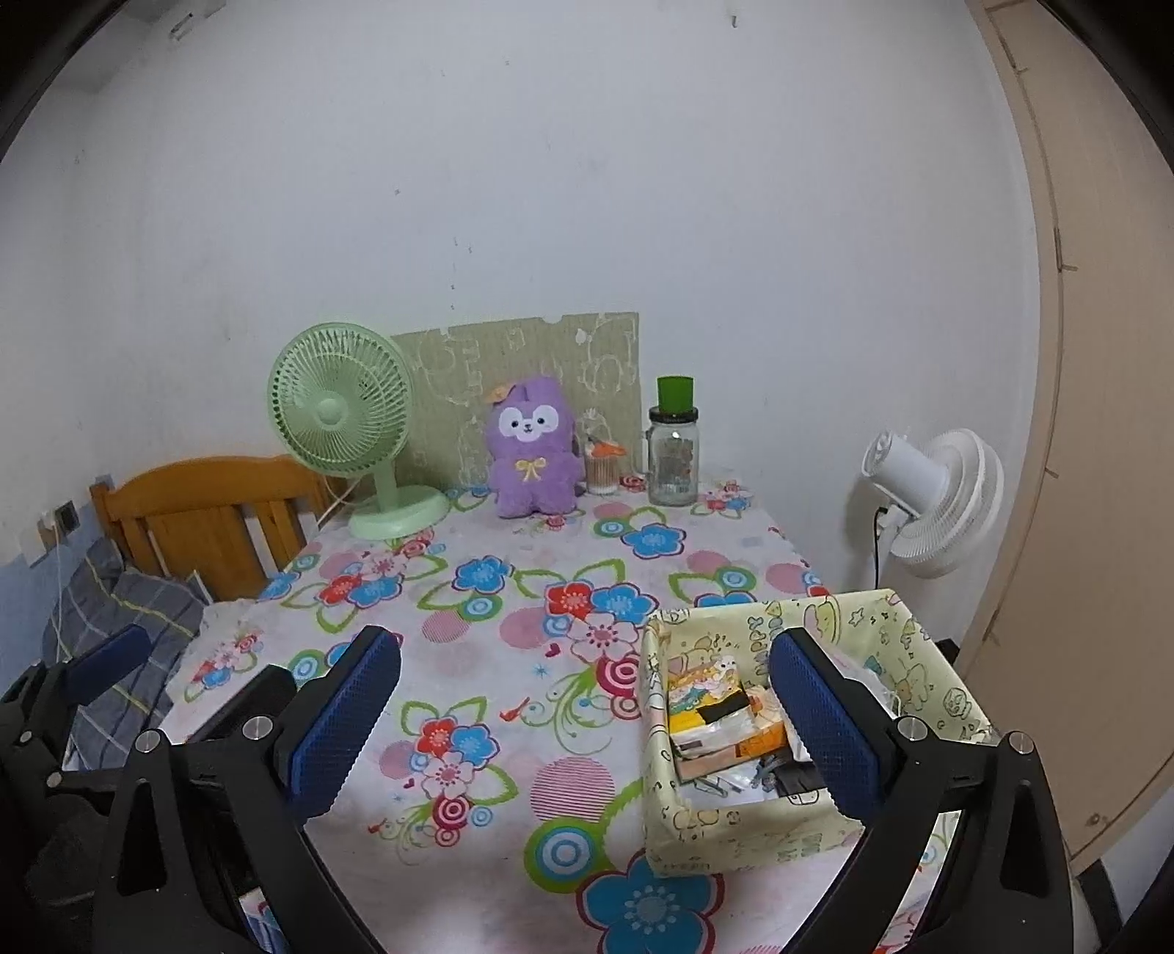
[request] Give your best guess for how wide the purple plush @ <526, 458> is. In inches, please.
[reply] My estimate is 5.5 inches.
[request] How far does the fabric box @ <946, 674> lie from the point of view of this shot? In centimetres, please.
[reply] Depth: 19.9 centimetres.
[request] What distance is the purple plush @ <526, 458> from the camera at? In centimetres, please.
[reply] 65.4 centimetres from the camera.
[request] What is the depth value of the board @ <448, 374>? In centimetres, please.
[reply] The board @ <448, 374> sits about 72.5 centimetres away.
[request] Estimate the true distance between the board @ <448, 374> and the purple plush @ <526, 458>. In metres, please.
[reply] About 0.223 metres.
